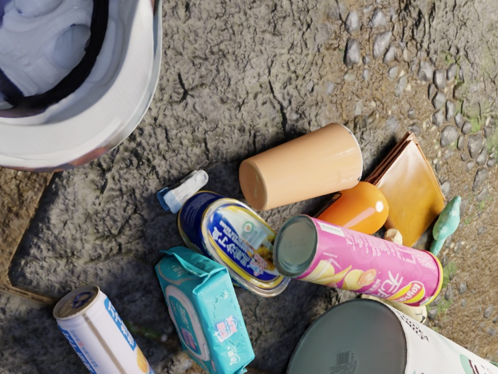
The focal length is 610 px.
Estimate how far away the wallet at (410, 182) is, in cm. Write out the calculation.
Opposite edges: (407, 132), (411, 246)
Physical span across the view ≈ 15.3 cm
Span in the image = √((411 - 407)² + (246 - 132)²) = 114 px
Depth = focal length × physical span / span in the image = 610 × 15.3 / 114 = 81.9 cm
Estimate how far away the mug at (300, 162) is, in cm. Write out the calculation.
Opposite edges: (244, 196), (360, 147)
Physical span across the view ≈ 14.1 cm
Span in the image = √((360 - 244)² + (196 - 147)²) = 126 px
Depth = focal length × physical span / span in the image = 610 × 14.1 / 126 = 68.3 cm
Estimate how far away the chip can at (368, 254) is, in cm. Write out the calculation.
Opposite edges: (275, 238), (441, 288)
Physical span across the view ≈ 19.7 cm
Span in the image = √((441 - 275)² + (288 - 238)²) = 173 px
Depth = focal length × physical span / span in the image = 610 × 19.7 / 173 = 69.5 cm
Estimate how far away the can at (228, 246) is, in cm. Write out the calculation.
Opposite edges: (185, 201), (289, 282)
Physical span across the view ≈ 14.4 cm
Span in the image = √((289 - 185)² + (282 - 201)²) = 132 px
Depth = focal length × physical span / span in the image = 610 × 14.4 / 132 = 66.5 cm
